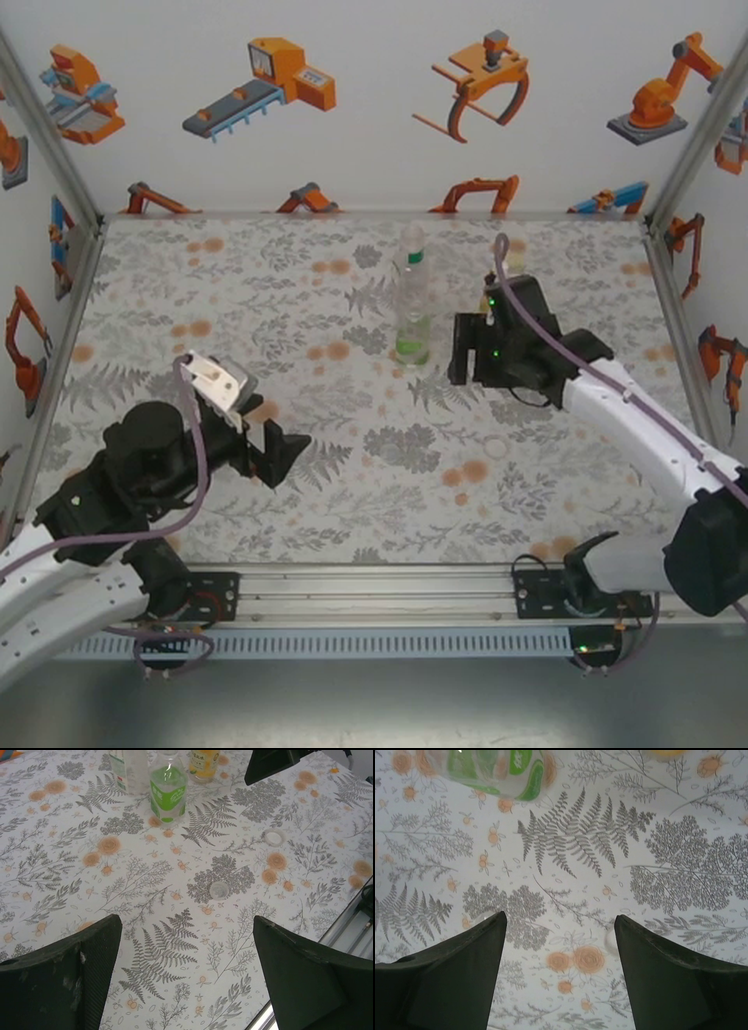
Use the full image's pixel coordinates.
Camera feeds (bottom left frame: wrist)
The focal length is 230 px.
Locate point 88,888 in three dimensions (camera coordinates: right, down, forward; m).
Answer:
(-0.164, -0.003, 0.391)

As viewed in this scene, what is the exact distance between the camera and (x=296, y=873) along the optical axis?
1.446 feet

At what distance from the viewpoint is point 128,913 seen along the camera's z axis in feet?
1.244

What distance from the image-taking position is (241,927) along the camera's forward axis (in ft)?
1.265

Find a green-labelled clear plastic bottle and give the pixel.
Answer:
[167, 788]

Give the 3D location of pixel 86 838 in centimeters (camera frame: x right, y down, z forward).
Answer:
(-18.6, -9.8, 43.3)

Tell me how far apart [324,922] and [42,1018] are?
0.442 meters

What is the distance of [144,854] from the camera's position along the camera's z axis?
42.9cm

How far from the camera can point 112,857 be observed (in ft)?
1.383

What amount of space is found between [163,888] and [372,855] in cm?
44.6

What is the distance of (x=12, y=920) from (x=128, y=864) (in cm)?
20.5

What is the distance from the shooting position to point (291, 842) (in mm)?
472

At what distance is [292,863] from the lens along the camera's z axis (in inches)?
17.69

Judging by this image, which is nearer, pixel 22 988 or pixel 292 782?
pixel 22 988

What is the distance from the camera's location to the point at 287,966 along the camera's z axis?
10.2 cm

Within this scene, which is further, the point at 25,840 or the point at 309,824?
the point at 309,824

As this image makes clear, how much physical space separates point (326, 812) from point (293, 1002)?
0.554 m

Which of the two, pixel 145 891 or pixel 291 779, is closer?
pixel 145 891
